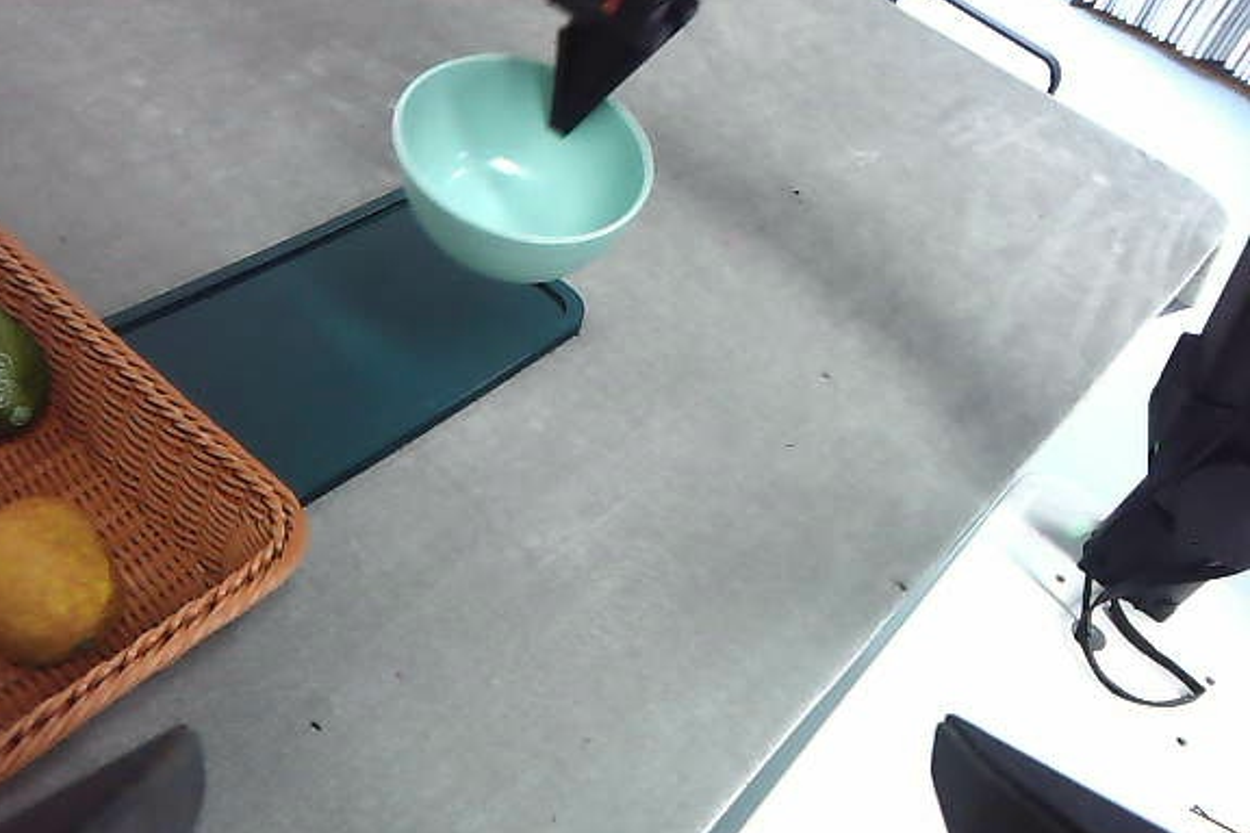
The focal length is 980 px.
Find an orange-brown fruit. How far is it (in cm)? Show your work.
Location: (35, 582)
Edge pixels: (3, 506), (75, 649)
Span in pixels = √((75 − 3)² + (649 − 506)²) = 160 px
Real span ≈ 6.8 cm
Distance = focal length × real span / span in pixels = 980 × 6.8 / 160 = 41.6 cm
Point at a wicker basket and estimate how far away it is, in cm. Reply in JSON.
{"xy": [189, 456], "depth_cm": 44.6}
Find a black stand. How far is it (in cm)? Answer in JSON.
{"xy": [1172, 491], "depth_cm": 49.6}
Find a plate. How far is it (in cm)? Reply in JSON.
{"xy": [339, 350], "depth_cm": 57.4}
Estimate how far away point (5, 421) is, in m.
0.458
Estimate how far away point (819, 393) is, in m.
0.635
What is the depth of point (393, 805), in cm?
42.2
